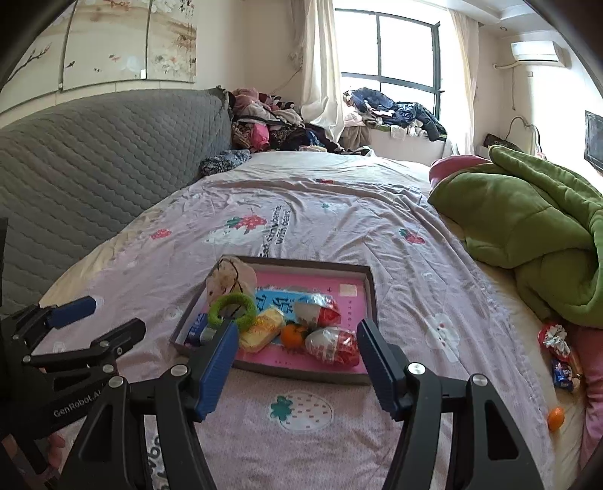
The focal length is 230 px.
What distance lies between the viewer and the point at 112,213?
638 mm

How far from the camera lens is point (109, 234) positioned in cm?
62.7

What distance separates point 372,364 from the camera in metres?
0.092

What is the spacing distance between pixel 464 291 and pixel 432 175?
1.753ft

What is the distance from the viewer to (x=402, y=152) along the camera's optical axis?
2.322m

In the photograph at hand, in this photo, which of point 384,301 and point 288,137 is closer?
point 384,301

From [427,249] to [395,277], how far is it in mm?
152

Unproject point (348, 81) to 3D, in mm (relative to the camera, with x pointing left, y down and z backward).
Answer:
(-651, -2422, -2329)

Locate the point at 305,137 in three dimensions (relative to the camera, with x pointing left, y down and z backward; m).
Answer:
(-0.046, -1.054, -1.726)

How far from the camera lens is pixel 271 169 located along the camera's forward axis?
44.60 inches

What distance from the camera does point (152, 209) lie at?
0.764 m

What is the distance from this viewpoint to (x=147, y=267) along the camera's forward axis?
47.3 cm

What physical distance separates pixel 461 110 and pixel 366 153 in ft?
4.720

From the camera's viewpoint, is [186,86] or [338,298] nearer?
[338,298]

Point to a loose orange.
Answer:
[556, 418]

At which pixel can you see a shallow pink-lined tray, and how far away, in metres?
(371, 294), 0.378 metres

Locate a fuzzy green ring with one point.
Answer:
(234, 299)

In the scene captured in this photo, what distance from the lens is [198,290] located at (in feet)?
1.272

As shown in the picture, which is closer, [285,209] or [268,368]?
[268,368]

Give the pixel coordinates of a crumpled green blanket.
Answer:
(528, 226)

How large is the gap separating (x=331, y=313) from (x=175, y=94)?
1.426 meters
